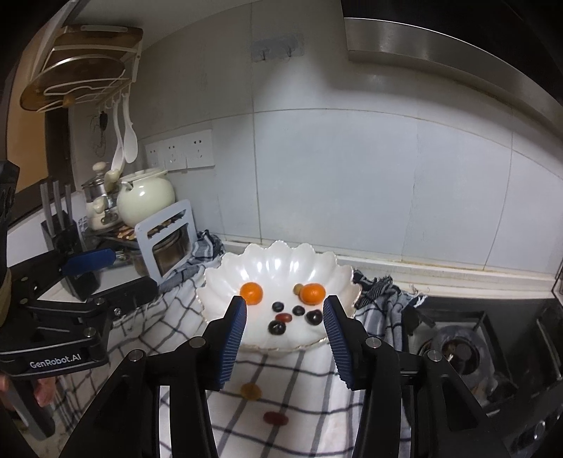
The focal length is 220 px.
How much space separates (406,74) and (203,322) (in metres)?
0.604

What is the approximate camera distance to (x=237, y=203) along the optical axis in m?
0.508

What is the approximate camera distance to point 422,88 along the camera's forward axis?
269mm

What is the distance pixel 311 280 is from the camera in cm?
45.6

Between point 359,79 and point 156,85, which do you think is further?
point 156,85

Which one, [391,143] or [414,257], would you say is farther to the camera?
[414,257]

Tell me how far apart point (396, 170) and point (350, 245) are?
19.2 cm

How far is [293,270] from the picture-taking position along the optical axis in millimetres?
473

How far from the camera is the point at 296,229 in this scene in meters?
0.494

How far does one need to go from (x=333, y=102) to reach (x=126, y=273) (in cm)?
67.4

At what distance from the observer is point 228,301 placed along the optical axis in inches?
15.65

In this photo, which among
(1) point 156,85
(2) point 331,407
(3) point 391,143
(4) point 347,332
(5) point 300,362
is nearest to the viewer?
(4) point 347,332

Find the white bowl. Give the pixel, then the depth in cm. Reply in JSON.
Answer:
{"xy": [271, 264], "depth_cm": 47.7}

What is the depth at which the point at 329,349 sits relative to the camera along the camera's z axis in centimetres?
31.3

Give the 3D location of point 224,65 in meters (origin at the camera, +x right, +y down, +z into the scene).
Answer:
(-0.134, -0.394, 0.351)

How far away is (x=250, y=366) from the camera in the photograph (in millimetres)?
287

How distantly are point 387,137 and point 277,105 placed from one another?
223mm

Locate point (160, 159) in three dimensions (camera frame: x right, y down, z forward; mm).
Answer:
(-350, -231, 505)
